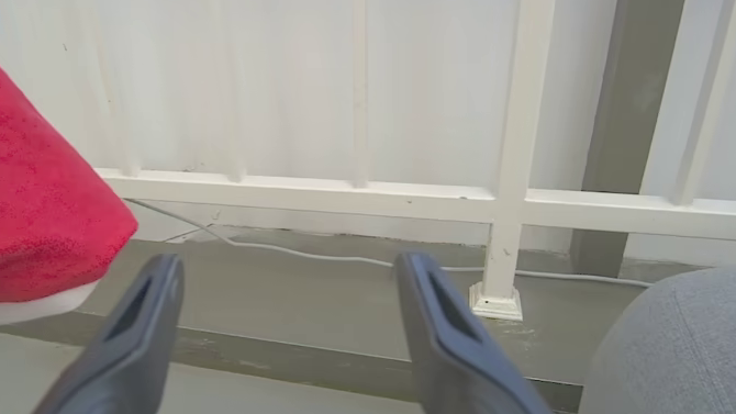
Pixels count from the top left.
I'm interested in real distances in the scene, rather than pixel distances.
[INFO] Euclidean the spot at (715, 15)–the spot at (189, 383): 91.3 cm
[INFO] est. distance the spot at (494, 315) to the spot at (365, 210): 24.3 cm
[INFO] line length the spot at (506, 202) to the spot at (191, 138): 64.9 cm
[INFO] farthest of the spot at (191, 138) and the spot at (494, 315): The spot at (191, 138)
